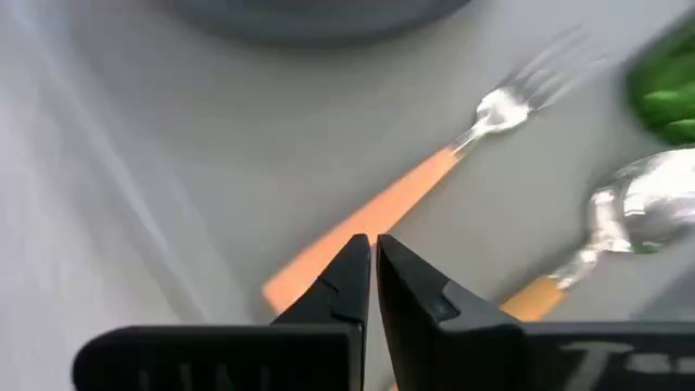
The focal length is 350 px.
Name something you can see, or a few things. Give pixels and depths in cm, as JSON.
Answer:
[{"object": "spoon", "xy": [636, 212], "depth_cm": 16.9}, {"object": "fork", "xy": [436, 168], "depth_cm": 16.8}]

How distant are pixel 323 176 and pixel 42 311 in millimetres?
151

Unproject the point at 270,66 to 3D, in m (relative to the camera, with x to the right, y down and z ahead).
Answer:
(-0.041, -0.071, 0.194)

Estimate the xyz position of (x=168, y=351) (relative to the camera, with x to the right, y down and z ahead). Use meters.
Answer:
(-0.018, 0.015, 0.035)

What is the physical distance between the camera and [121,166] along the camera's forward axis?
0.182 metres

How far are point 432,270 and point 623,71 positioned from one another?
0.193 metres

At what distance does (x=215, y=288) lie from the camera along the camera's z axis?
17.2 cm

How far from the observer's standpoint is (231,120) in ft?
0.618

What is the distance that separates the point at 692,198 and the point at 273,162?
0.201 meters

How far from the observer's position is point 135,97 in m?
0.192

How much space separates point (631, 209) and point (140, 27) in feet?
0.910

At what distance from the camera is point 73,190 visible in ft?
0.595

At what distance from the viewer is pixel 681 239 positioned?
174 mm

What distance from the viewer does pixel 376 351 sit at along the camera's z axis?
0.166 meters

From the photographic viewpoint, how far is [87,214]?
0.587ft
